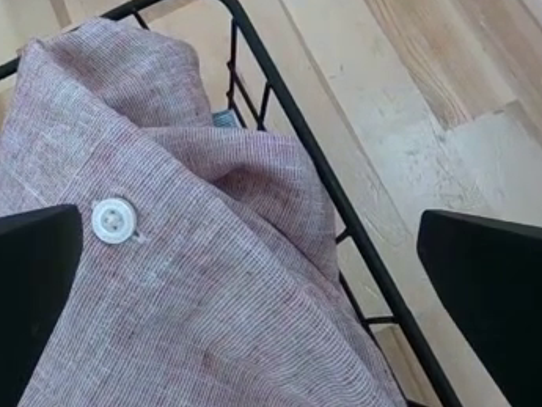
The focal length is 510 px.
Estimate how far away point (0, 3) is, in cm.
37.4
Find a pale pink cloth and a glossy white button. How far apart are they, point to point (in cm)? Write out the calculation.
Pale pink cloth: at (209, 333), depth ≈ 14.7 cm
Glossy white button: at (115, 219), depth ≈ 14.5 cm
Gap across the image ≈ 4.3 cm
Depth gap = 14.7 − 14.5 = 0.2 cm
Straight-line distance = √(gap across the image² + depth gap²) = √(4.3² + 0.2²) = 4.3 cm
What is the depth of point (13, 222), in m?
0.089
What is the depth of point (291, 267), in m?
0.145
